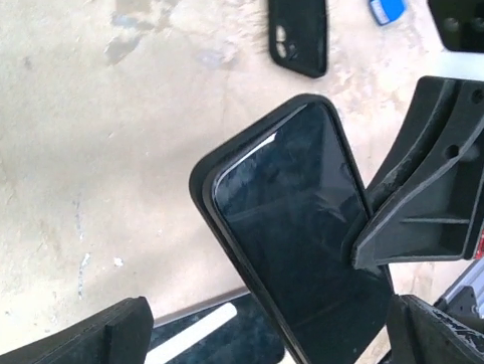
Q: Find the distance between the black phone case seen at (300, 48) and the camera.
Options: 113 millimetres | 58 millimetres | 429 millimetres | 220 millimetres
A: 429 millimetres
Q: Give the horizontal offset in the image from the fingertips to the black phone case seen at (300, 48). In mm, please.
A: Right: 15 millimetres.
